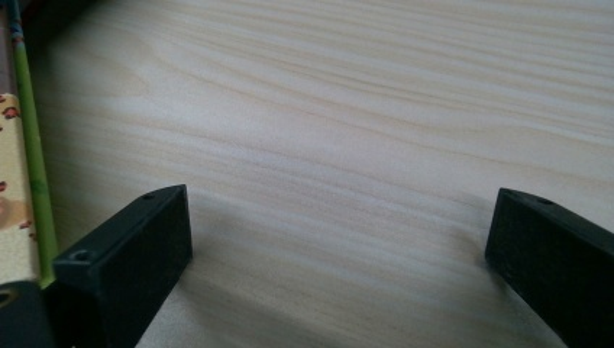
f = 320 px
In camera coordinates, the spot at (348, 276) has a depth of 92 millimetres.
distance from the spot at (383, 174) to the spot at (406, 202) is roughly 12 millimetres
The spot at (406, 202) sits 103 millimetres from the camera.
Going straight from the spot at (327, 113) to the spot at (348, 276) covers 60 millimetres.
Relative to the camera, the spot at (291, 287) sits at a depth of 91 millimetres.
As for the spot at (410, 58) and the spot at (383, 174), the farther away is the spot at (410, 58).
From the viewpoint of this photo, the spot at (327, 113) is 120 millimetres away.
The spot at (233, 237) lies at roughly 98 millimetres from the camera.
